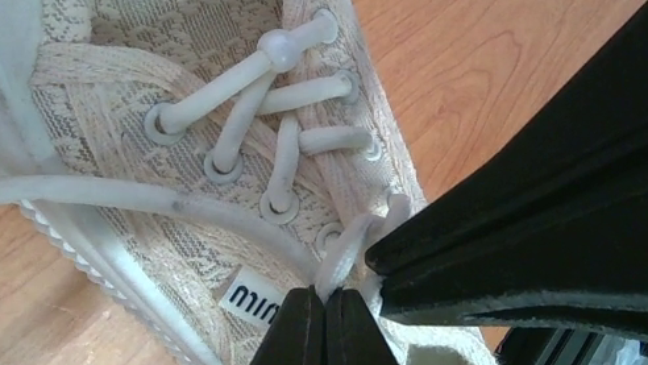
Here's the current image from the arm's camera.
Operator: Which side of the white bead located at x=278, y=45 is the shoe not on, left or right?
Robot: right
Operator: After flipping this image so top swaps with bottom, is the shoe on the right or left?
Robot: left
